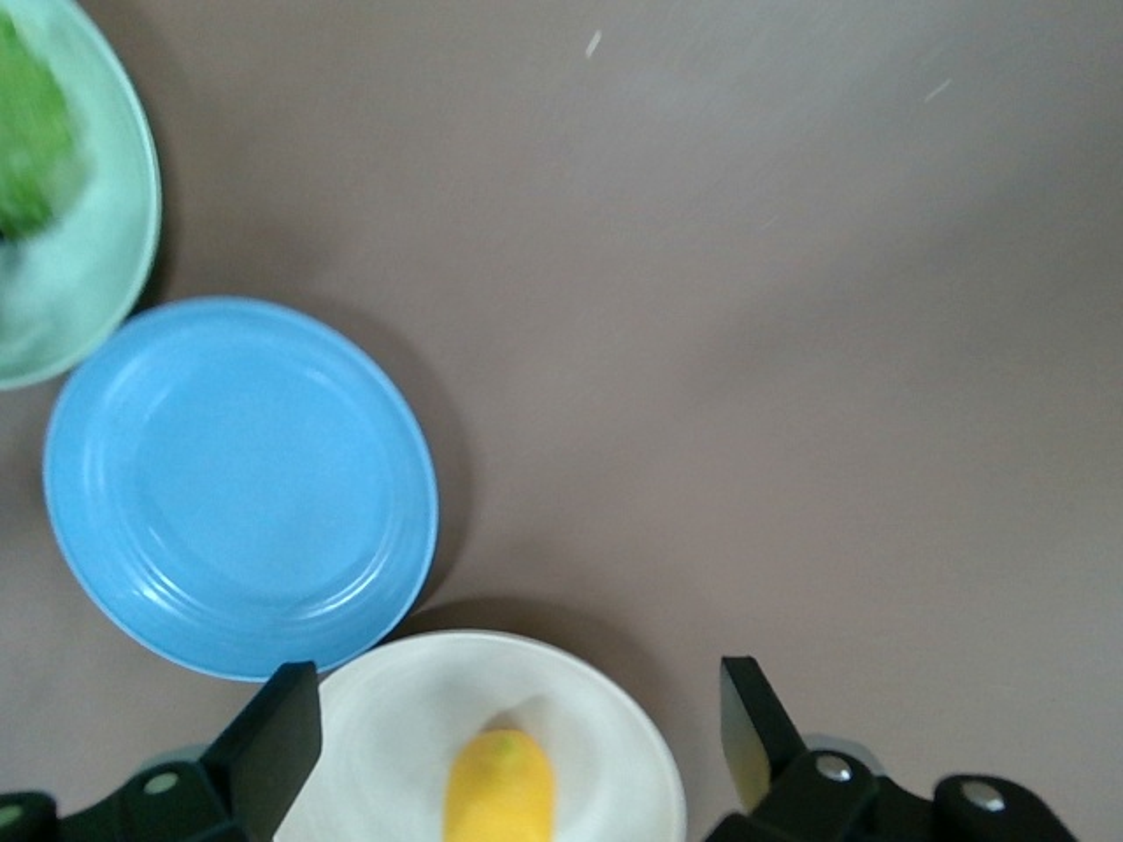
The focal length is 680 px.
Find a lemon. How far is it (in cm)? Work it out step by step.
Location: (500, 790)
Edge pixels: (446, 785), (555, 785)
Apparent span = 555 - 446 = 109 px
Physical span: about 5.4 cm
Distance = focal length * physical span / apparent span = 680 * 5.4 / 109 = 33.7 cm
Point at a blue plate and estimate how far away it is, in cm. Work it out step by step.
Location: (237, 483)
Edge pixels: (106, 342), (378, 639)
Apparent span = sqrt((378 - 106)^2 + (639 - 342)^2) = 403 px
Physical span: about 19.3 cm
Distance = focal length * physical span / apparent span = 680 * 19.3 / 403 = 32.6 cm
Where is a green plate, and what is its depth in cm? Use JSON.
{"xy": [79, 264], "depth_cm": 32.5}
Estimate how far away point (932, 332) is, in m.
0.329
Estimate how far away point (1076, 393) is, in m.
0.334
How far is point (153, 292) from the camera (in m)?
0.333
